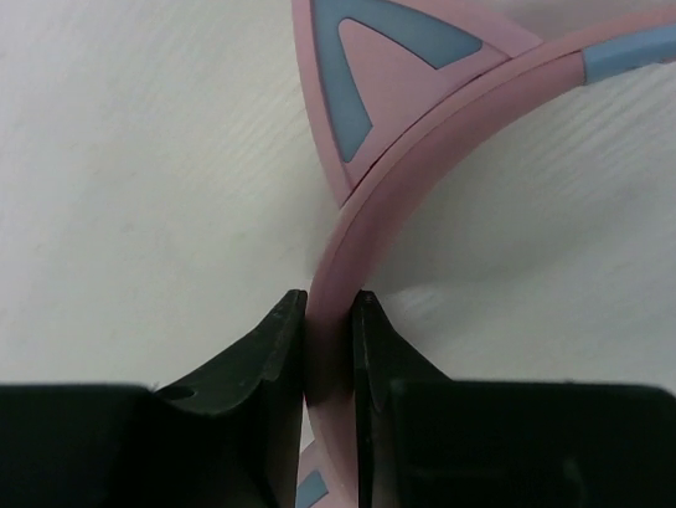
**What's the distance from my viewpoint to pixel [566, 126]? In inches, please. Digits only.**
4.6

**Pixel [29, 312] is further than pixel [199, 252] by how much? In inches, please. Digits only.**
1.8

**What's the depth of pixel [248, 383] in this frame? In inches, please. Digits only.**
3.2

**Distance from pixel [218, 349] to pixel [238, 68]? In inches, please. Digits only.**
4.3

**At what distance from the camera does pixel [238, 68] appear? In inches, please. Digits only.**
5.2

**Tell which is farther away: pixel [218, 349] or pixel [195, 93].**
pixel [218, 349]

